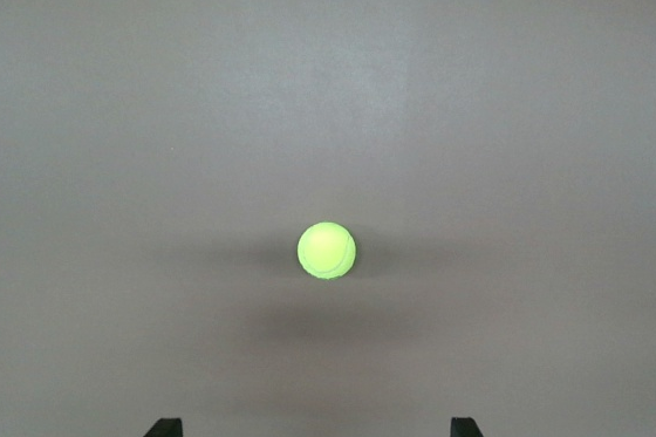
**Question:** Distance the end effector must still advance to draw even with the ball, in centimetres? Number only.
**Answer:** 31

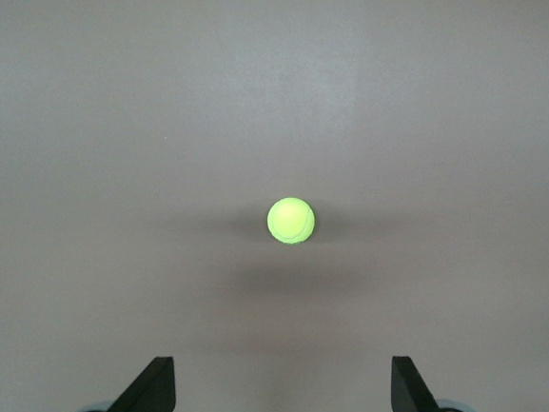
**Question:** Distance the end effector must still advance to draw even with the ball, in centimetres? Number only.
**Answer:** 31

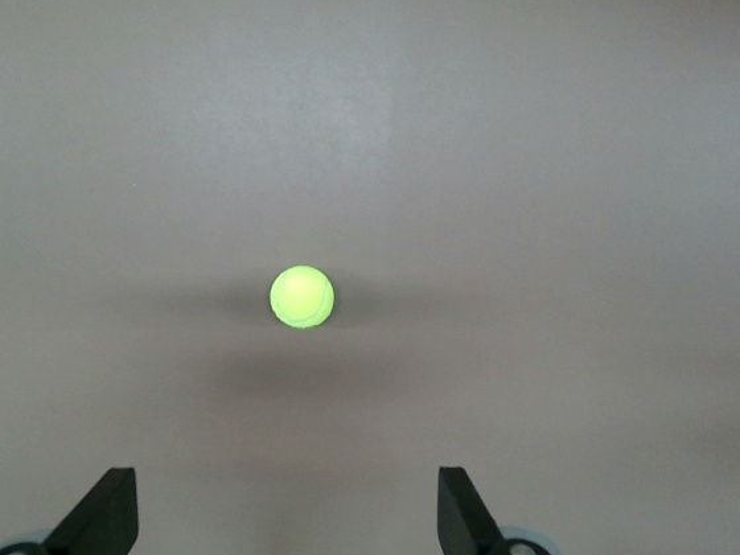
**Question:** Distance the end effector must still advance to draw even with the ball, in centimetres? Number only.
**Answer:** 33

